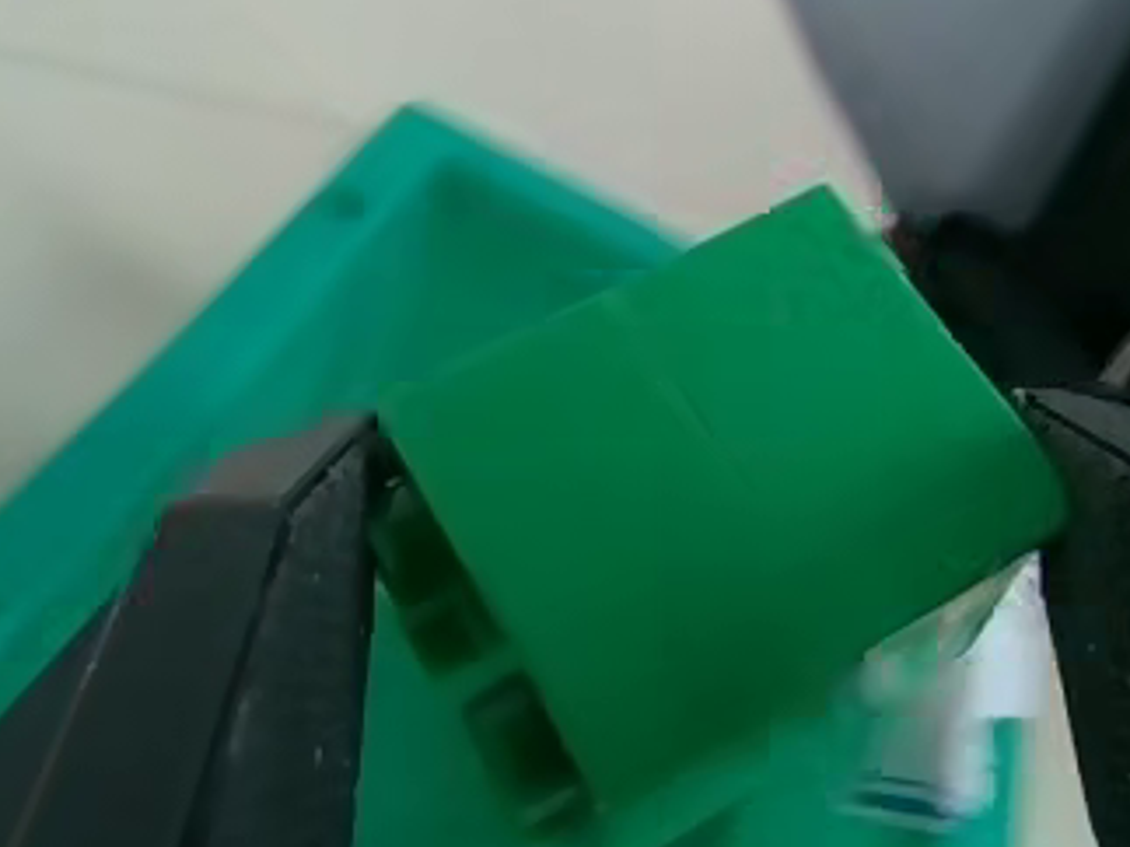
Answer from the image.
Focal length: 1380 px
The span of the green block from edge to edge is 0.040 meters.
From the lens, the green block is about 0.099 meters away.
